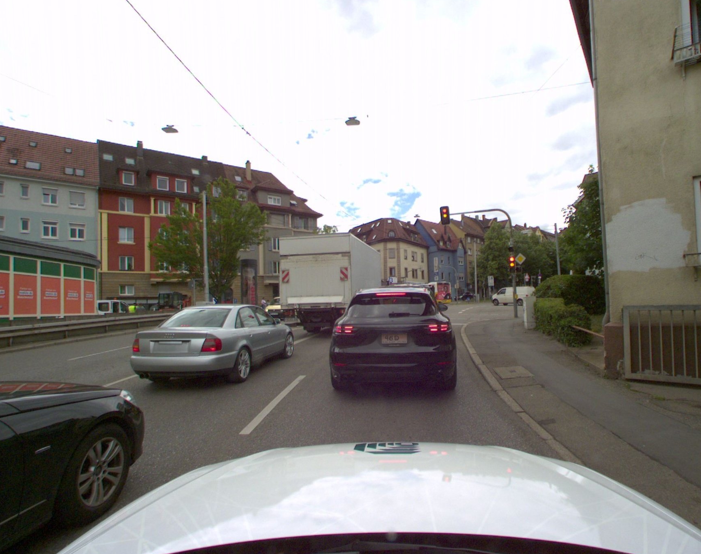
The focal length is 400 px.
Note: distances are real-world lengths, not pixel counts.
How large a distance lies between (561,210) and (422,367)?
13179 millimetres

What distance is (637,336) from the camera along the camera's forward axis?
5.62 m

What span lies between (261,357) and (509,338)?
6.81m

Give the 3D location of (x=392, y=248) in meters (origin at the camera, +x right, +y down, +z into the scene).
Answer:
(7.67, -4.84, 69.24)

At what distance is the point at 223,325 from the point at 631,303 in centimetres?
666

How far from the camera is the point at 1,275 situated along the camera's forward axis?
1512 cm

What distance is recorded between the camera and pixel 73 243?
1735 inches

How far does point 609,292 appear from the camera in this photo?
6.03 m

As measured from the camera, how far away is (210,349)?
21.5 feet

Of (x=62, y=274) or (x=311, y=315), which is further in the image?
(x=62, y=274)

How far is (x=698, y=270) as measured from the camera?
5.34 meters

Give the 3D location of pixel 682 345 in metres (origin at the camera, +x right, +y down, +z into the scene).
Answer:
(4.74, 0.96, 5.25)

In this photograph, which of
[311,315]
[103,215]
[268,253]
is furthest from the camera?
[268,253]

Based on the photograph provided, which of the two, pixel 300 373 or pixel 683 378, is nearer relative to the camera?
pixel 683 378

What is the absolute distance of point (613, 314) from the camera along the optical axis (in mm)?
5985

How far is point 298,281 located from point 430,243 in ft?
220

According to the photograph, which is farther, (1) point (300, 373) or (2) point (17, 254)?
(2) point (17, 254)

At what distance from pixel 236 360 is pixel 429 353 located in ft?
11.0

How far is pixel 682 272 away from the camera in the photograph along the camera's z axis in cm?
545

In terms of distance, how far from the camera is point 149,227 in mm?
47720

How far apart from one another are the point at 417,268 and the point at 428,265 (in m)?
4.55

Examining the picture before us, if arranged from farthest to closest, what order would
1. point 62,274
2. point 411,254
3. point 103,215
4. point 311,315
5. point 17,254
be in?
point 411,254, point 103,215, point 62,274, point 17,254, point 311,315

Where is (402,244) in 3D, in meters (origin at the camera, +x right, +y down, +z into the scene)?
(9.57, -5.61, 70.30)
